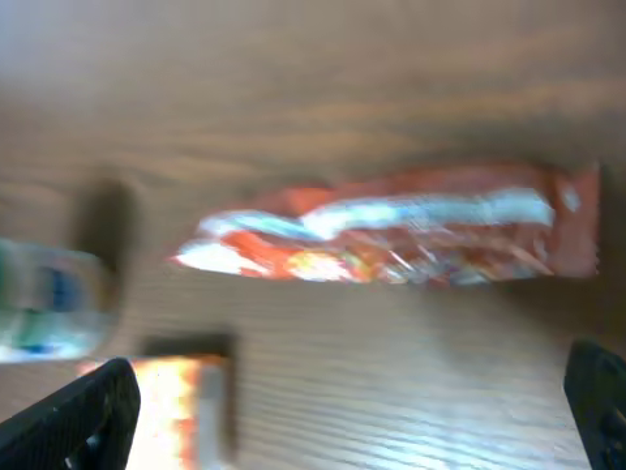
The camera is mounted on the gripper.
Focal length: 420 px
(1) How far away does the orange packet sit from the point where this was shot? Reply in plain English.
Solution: From where the picture was taken, the orange packet is about 18.3cm away.
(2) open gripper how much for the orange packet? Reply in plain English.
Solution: The real width of the orange packet is roughly 4.8cm.
